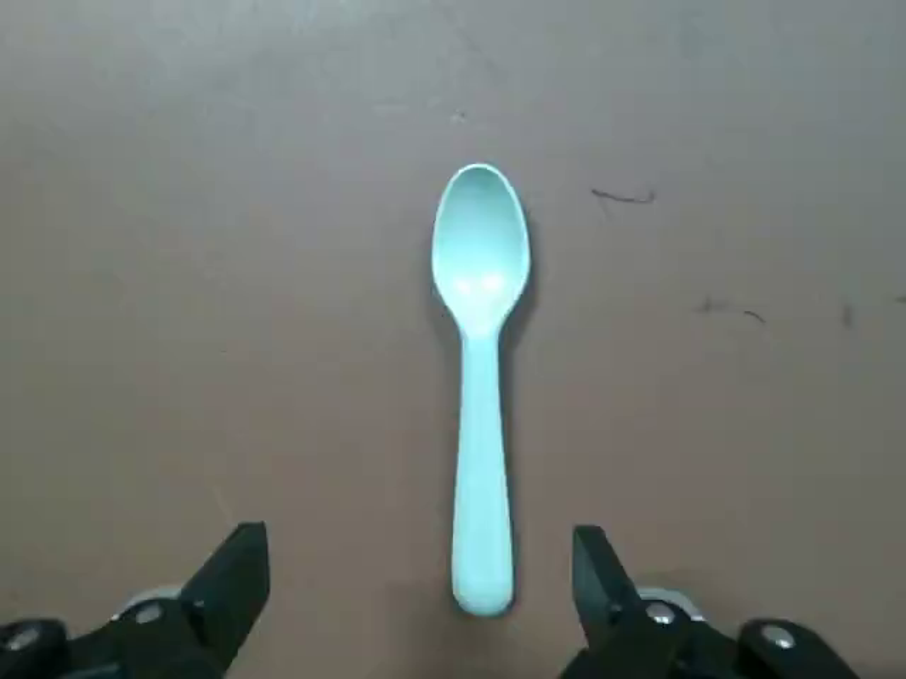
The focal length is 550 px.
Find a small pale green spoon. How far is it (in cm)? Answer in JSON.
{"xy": [480, 384], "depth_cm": 18.4}
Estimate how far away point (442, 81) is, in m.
0.19
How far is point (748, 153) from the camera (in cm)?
17.3
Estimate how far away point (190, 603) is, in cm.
10.6
